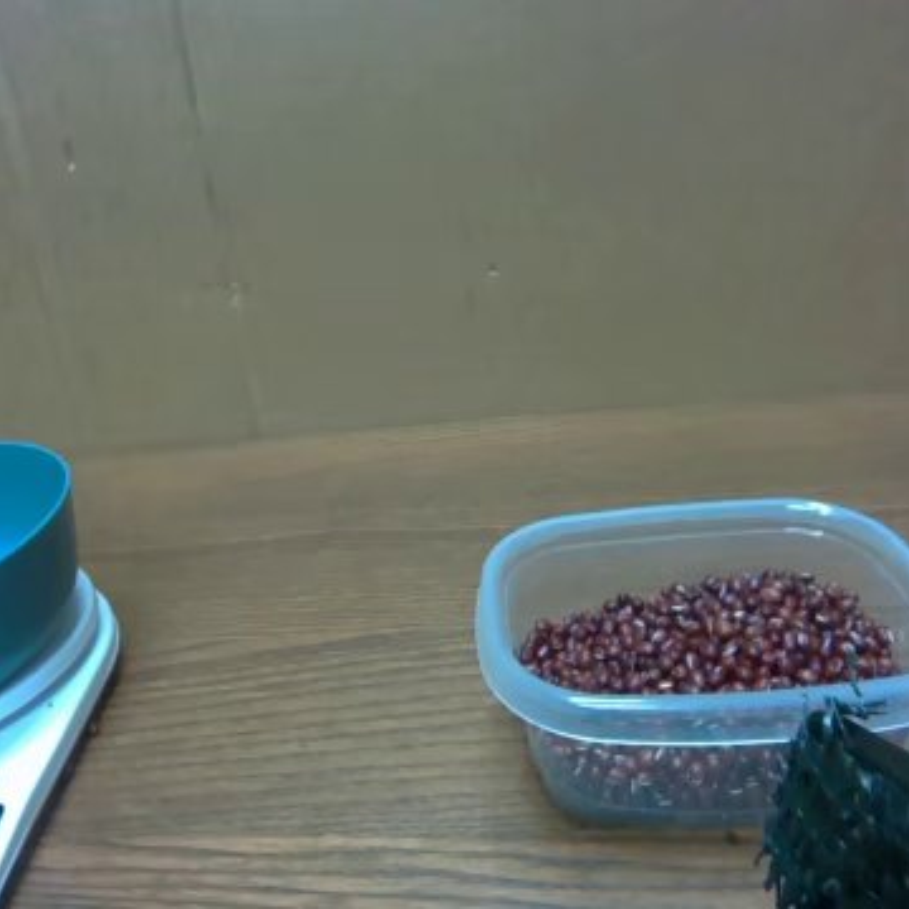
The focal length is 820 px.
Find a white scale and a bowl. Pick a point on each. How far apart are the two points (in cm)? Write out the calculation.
White scale: pixel (36, 710), depth ≈ 35.2 cm
Bowl: pixel (698, 743), depth ≈ 24.2 cm
Difference in the image plane ≈ 24.5 cm
Depth difference = 35.2 - 24.2 = 11.0 cm
Total distance = √(difference in the image plane² + depth difference²) = √(24.5² + 11.0²) = 26.9 cm
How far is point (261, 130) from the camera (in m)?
0.558
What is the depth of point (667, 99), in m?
0.529
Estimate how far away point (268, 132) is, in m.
0.558
